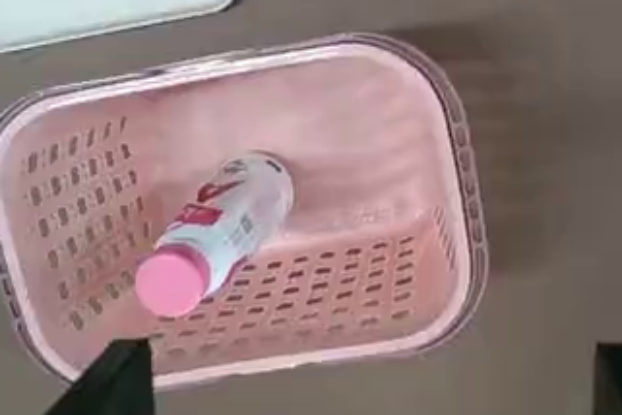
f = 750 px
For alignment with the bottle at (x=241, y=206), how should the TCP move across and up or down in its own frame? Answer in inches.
To center the bottle at (x=241, y=206) on the tool axis, the gripper moves 5in left and 2in down.
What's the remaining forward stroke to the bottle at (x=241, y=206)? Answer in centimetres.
34cm more.
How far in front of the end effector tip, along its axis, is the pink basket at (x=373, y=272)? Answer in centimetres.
That'd be 39cm.
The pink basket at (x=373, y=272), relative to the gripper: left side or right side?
Pretty sure it's left.
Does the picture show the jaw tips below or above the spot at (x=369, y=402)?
In the picture, the jaw tips are above the spot at (x=369, y=402).
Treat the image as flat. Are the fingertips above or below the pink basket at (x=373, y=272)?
The fingertips appear below the pink basket at (x=373, y=272) in the image.
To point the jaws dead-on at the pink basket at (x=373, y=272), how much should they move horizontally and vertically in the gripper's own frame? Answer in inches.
It's 1in left and 5in down in the gripper's frame.
